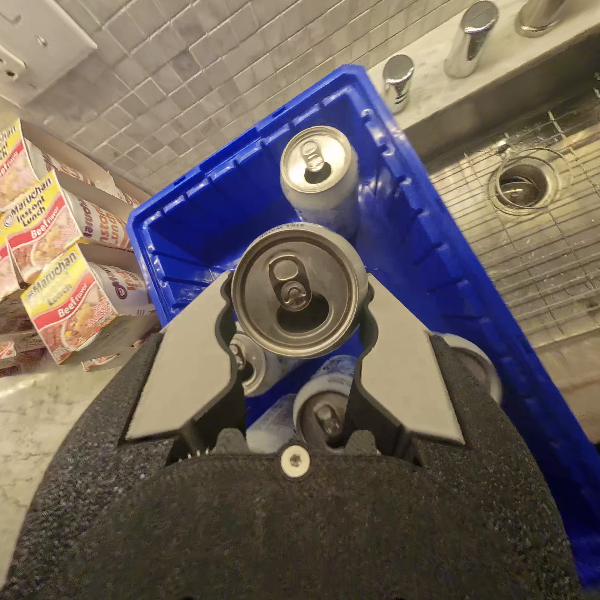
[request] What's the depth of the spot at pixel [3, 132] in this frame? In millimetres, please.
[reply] approx. 295 millimetres
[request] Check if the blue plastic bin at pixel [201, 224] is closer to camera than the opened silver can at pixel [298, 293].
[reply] no
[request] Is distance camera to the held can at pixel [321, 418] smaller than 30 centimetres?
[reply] yes
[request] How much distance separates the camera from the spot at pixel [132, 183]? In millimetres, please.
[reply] approx. 437 millimetres
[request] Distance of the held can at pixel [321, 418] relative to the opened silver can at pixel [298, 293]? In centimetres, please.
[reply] approx. 11.7 centimetres
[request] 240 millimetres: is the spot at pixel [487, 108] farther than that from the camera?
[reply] yes
